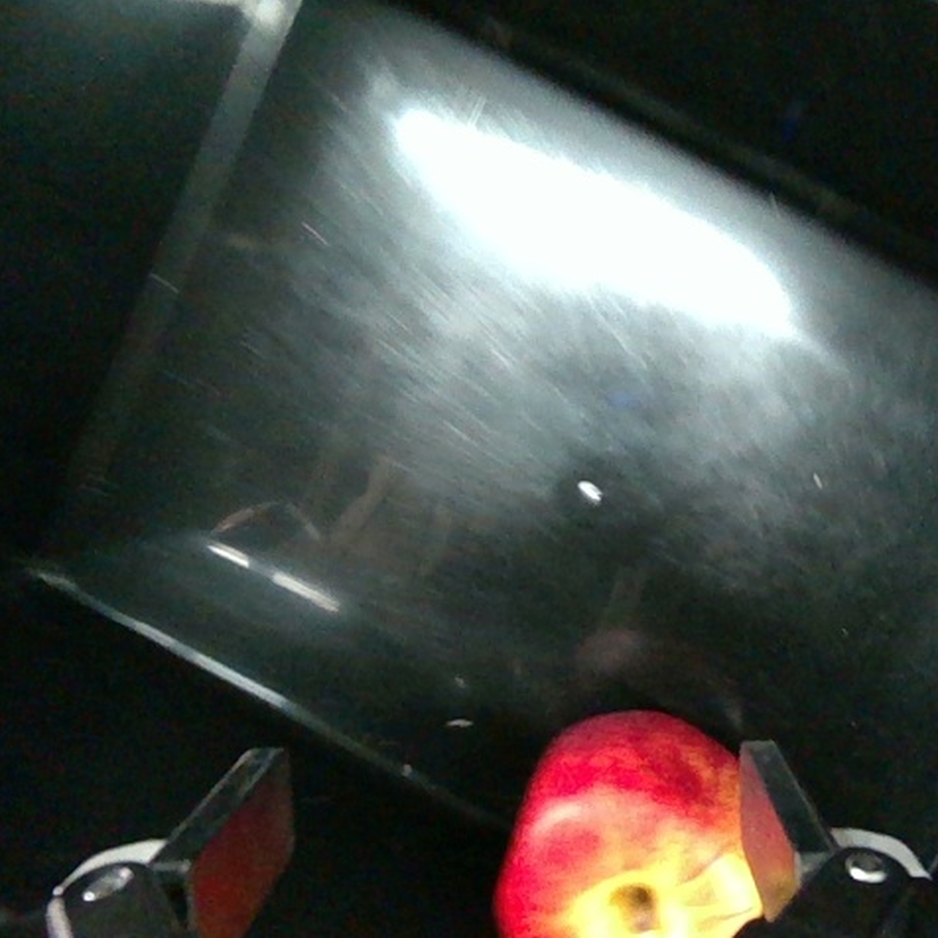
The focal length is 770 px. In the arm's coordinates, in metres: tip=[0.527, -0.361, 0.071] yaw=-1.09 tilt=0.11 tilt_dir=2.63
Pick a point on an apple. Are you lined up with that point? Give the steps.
Apple: pixel (625, 848)
Spot straight below the gripper: (558, 634)
Offset right in the picture ≈ 0.022 m
Offset up in the picture ≈ -0.032 m
Picture right, in the arm's axes = (cos(yaw), sin(yaw)) = (cos(-1.09), sin(-1.09)) = (0.462, -0.887)
Picture up, in the arm's axes = (-sin(yaw), cos(yaw)) = (0.887, 0.462)
Move = offset right × picture right + offset up × picture up = 0.022 × (0.462, -0.887) + (-0.032) × (0.887, 0.462) = (-0.018, -0.034) m
Goal = tip + move = (0.527, -0.361) + (-0.018, -0.034) = (0.509, -0.395) m
Distance to move = √((-0.018)² + (-0.034)²) = 0.038 m
Lined up (within 0.02 m)? 0.038 ≥ 0.02, so no
